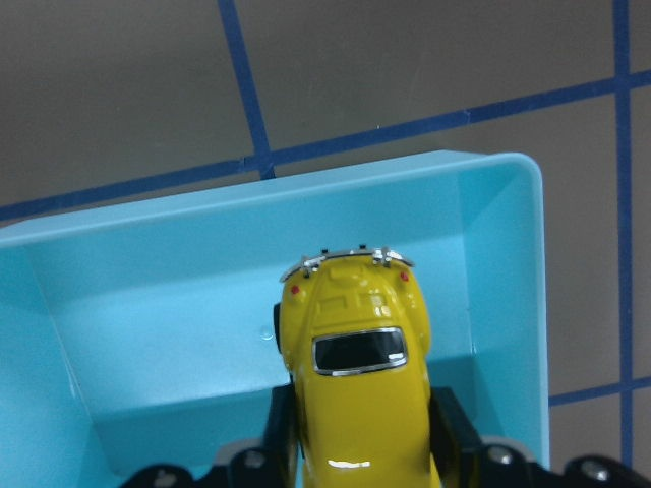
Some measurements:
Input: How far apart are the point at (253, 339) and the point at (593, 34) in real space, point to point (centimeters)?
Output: ~29.3 cm.
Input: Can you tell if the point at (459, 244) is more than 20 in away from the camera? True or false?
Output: False.
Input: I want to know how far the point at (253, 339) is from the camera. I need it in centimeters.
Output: ~33.4 cm.
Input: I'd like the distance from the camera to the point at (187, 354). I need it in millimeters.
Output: ~338 mm.
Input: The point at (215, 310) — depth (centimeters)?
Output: ~32.8 cm.
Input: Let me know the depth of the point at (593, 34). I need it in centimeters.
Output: ~28.0 cm.
